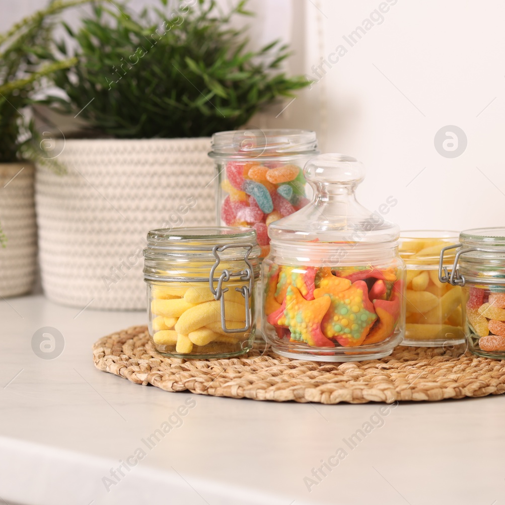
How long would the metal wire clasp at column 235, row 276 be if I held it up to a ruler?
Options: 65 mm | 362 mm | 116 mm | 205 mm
65 mm
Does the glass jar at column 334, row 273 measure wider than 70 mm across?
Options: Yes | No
Yes
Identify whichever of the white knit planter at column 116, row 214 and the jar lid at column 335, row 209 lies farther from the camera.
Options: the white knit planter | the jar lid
the white knit planter
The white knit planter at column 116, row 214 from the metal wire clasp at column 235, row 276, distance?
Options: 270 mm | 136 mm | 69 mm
270 mm
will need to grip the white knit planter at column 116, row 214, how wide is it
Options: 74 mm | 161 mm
161 mm
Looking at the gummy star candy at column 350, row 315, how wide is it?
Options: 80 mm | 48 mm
48 mm
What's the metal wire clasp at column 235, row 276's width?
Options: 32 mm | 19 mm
32 mm
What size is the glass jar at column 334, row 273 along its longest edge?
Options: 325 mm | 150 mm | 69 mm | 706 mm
150 mm
